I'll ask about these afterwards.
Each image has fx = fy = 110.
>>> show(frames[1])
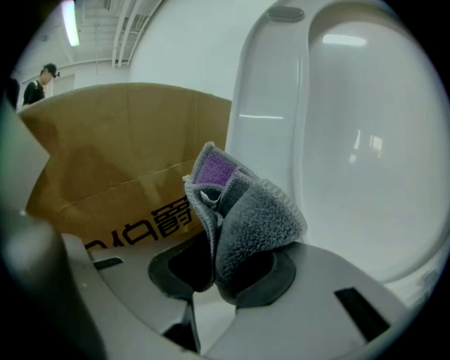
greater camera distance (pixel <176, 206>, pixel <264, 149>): pixel <176, 206>
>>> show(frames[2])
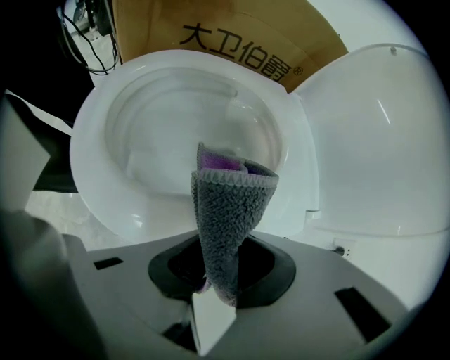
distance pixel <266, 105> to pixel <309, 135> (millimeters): 123
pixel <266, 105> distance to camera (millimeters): 216
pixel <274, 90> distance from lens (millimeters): 217
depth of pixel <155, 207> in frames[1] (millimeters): 165
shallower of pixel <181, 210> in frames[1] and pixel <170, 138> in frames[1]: pixel <170, 138> in frames[1]
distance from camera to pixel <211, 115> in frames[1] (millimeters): 195
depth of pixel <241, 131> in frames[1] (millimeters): 92
